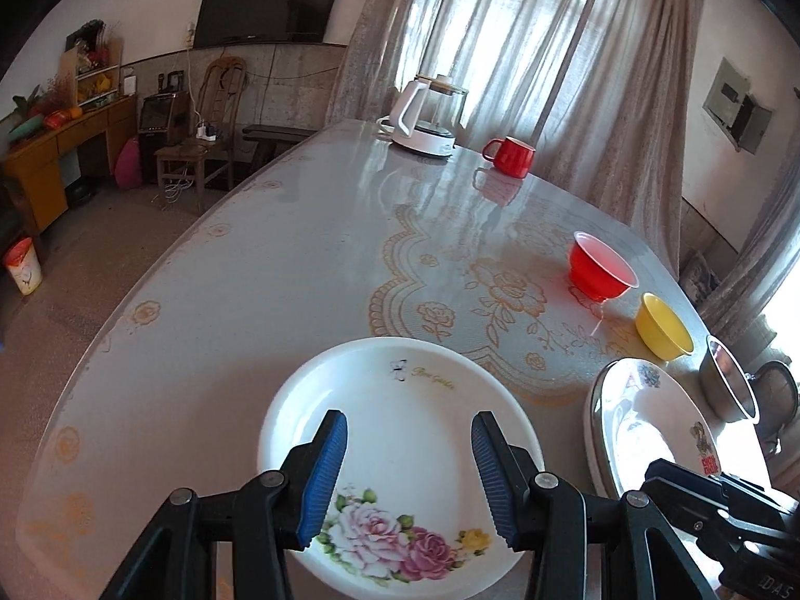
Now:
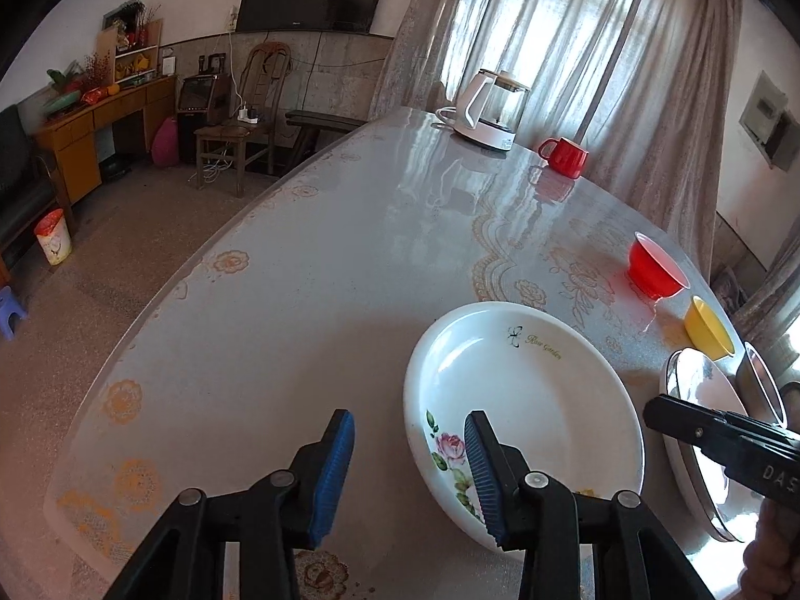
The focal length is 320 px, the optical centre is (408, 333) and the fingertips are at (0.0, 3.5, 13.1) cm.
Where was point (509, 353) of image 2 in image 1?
[392, 388]
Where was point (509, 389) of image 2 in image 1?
[390, 427]
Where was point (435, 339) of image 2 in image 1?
[297, 385]
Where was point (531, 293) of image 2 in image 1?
[436, 316]
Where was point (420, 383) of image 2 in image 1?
[274, 432]
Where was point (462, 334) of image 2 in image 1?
[336, 374]
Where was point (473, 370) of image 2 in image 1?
[349, 409]
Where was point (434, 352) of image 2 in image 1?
[299, 397]
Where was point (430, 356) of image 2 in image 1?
[291, 403]
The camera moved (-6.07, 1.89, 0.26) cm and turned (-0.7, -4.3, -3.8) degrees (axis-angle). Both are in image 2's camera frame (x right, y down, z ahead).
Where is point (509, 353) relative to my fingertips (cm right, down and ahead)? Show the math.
In image 1: (392, 388)
Lens distortion: small
With the camera's turn undone = (392, 388) rotated by (0.7, 4.3, 3.8) degrees = (413, 384)
Disparity in x = 413 - 509 = -96 px
Pixels from centre = 413 - 408 = 5 px
Depth = (focal length · move right - pixels from centre · move ahead) / disparity = (320 · (-6.07) - 5 · 0.26) / (-96) = (-1942.4 - 1.3) / (-96) = -1943.7 / (-96) = 20.2 cm
Right of the camera ≈ 6.6 cm
Down from the camera ≈ 1.3 cm
From the fingertips = (right, down, depth) - fingertips = (6.6, 1.3, 20.2) - (0.0, 3.5, 13.1) = (6.6, -2.2, 7.1) cm
If I closed now, would that point be between the fingertips? no
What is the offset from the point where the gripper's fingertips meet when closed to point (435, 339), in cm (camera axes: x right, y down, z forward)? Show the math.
In image 1: (297, 385)
Lens distortion: small
With the camera's turn undone = (297, 385) rotated by (0.7, 4.3, 3.8) degrees = (320, 373)
Disparity in x = 320 - 435 = -115 px
Pixels from centre = 320 - 408 = -88 px
Depth = (focal length · move right - pixels from centre · move ahead) / disparity = (320 · (-6.07) - (-88) · 0.26) / (-115) = (-1942.4 - (-22.88)) / (-115) = -1919.52 / (-115) = 16.7 cm
Right of the camera = (x - centre x) · depth / focal length = (435 - 408) · 16.7 / 320 = 1.4 cm
Down from the camera = (y - centre y) · depth / focal length = (339 - 333) · 16.7 / 320 = 0.3 cm
From the fingertips = (right, down, depth) - fingertips = (1.4, 0.3, 16.7) - (0.0, 3.5, 13.1) = (1.4, -3.2, 3.6) cm
If I closed now, would that point be between the fingertips? no
